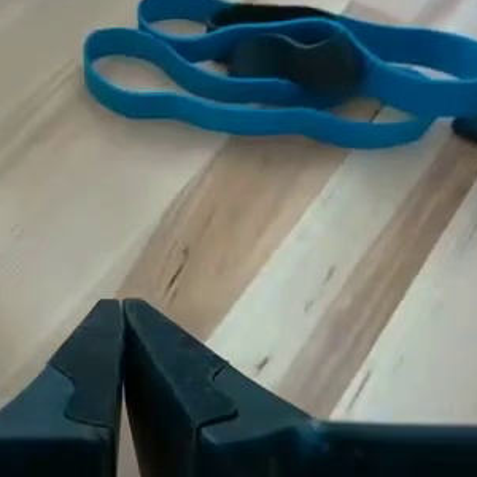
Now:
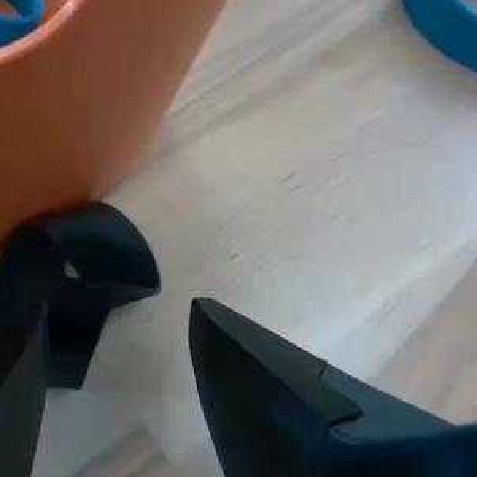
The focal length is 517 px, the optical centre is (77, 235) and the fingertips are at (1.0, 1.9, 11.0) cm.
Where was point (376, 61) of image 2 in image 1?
[70, 131]
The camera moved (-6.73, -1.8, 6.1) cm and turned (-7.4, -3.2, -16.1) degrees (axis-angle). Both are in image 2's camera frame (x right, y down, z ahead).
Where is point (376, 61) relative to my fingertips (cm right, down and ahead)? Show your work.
Same point in image 1: (70, 131)
Lens distortion: small
With the camera's turn undone = (70, 131) rotated by (7.4, 3.2, 16.1) degrees = (139, 66)
Disparity in x = 139 − 376 = -237 px
Pixels from centre = 139 − 77 = 62 px
Depth = (focal length × move right − pixels from centre × move ahead) / disparity = (517 × (-6.73) − 62 × 6.1) / (-237) = (-3479.41 − 378.2) / (-237) = -3857.61 / (-237) = 16.3 cm
Right of the camera = (x − centre x) × depth / focal length = (376 − 77) × 16.3 / 517 = 9.4 cm
Down from the camera = (y − centre y) × depth / focal length = (61 − 235) × 16.3 / 517 = -5.5 cm
From the fingertips = (right, down, depth) − fingertips = (9.4, -5.5, 16.3) − (1.0, 1.9, 11.0) = (8.4, -7.4, 5.3) cm
Would closing now pinch that exact spot? no
